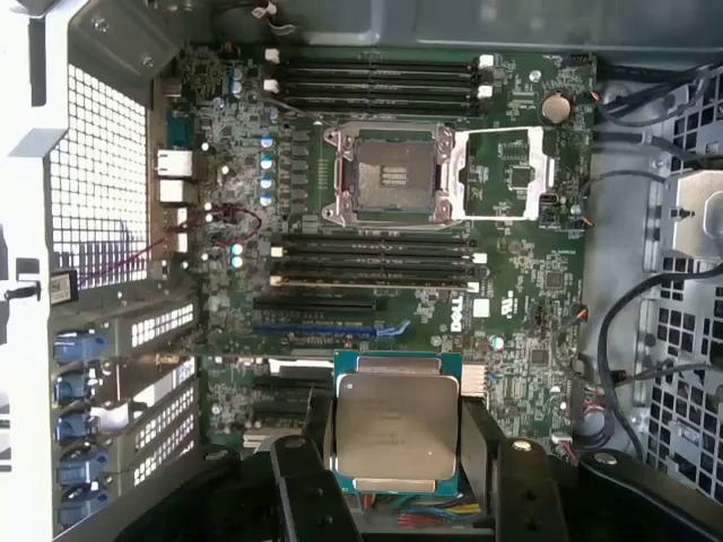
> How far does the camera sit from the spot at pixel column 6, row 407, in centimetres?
approximately 35.0 cm
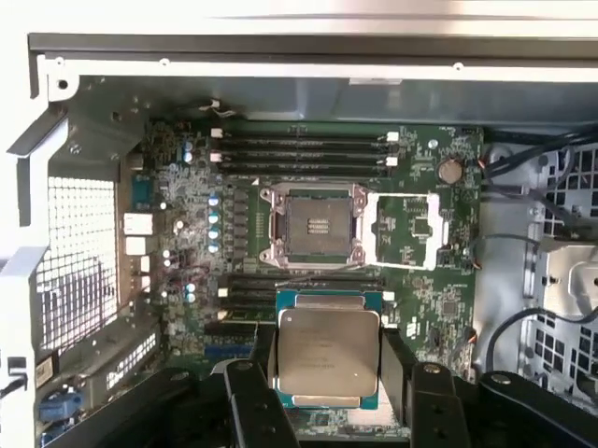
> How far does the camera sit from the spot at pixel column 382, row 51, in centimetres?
approximately 17.1 cm
